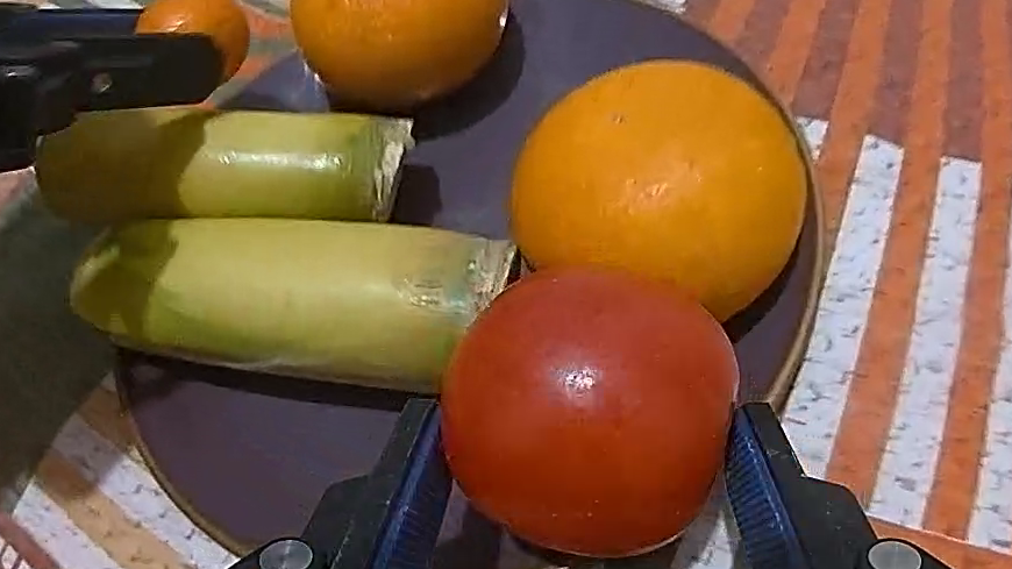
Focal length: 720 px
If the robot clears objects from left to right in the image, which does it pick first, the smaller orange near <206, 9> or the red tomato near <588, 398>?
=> the smaller orange
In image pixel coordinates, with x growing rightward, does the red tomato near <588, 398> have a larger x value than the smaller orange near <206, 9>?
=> yes
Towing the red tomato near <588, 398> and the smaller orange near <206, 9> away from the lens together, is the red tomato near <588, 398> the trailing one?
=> yes
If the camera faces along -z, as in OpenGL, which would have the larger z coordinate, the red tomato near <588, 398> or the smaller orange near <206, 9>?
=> the red tomato
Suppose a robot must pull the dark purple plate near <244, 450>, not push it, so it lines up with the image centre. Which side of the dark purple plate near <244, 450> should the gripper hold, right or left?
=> right
